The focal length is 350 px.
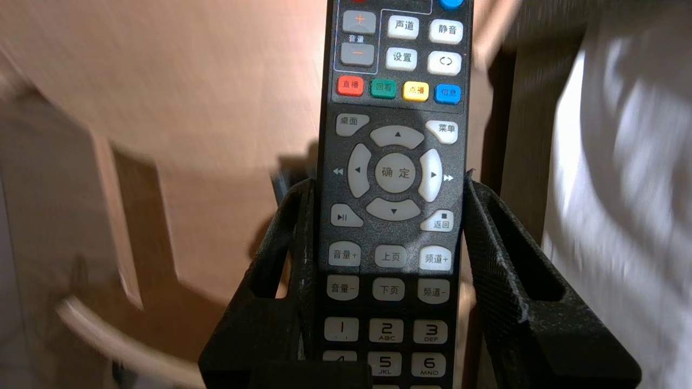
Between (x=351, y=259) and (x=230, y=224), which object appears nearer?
(x=351, y=259)

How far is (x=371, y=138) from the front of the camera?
0.093 metres

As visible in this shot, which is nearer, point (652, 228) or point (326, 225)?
point (326, 225)

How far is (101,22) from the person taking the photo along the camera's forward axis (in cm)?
23.7

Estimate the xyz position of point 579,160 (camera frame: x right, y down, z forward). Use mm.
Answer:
(315, -48, 467)

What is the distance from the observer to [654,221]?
0.359 metres

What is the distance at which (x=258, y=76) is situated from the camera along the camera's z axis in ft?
0.787

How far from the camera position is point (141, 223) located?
0.318 meters

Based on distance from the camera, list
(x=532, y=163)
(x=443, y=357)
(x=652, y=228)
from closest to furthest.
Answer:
(x=443, y=357) → (x=652, y=228) → (x=532, y=163)

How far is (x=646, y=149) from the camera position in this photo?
367 mm

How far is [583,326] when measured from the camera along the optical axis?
2.30 inches

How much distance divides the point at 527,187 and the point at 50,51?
0.661m

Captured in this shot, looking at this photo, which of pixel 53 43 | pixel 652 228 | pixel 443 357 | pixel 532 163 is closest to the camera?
pixel 443 357

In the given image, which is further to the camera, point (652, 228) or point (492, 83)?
point (492, 83)

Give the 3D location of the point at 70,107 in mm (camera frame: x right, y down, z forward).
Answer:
(-198, -63, 246)

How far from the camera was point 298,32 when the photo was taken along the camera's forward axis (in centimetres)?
23.4

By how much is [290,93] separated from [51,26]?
0.171m

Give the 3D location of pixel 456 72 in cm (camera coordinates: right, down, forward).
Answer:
(3.0, -3.3, 9.5)

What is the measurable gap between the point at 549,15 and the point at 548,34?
0.105ft

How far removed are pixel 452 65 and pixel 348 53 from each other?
2.9 cm

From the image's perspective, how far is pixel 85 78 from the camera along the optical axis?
243 mm

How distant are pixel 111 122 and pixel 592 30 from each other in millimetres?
546
